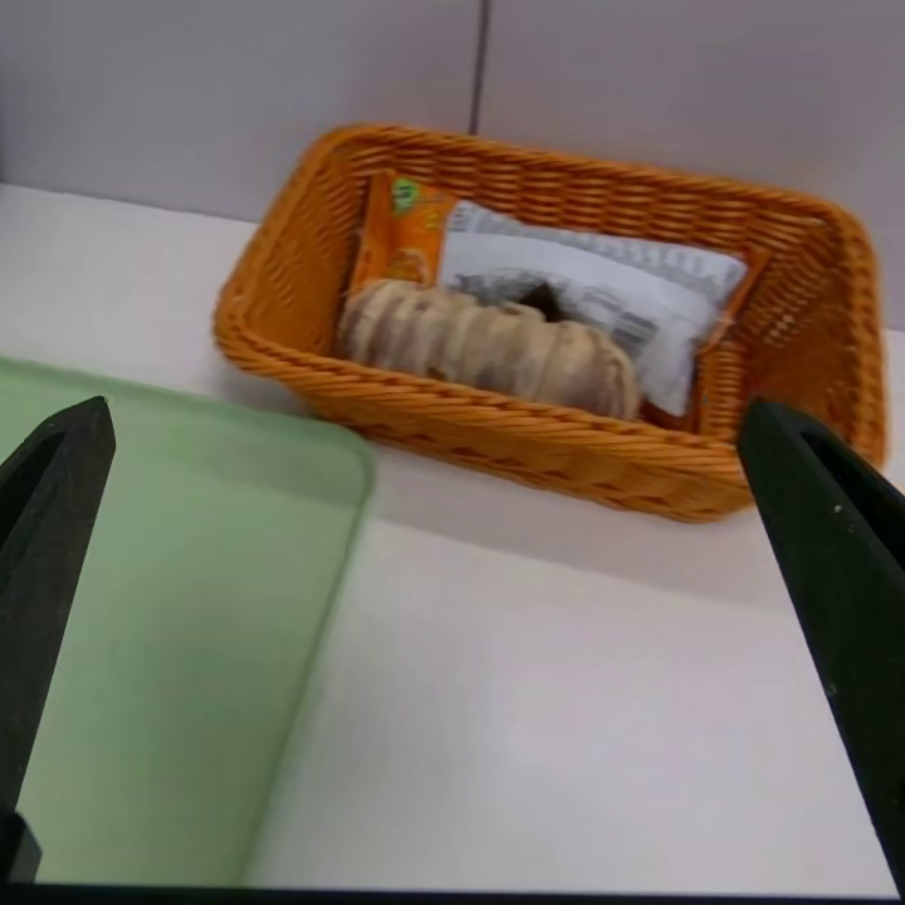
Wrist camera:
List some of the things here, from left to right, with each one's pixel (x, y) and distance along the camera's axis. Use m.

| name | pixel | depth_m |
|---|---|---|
| beige striped plush toy | [436, 333] | 0.387 |
| orange and white snack bag | [663, 303] | 0.403 |
| orange wicker basket | [807, 337] | 0.410 |

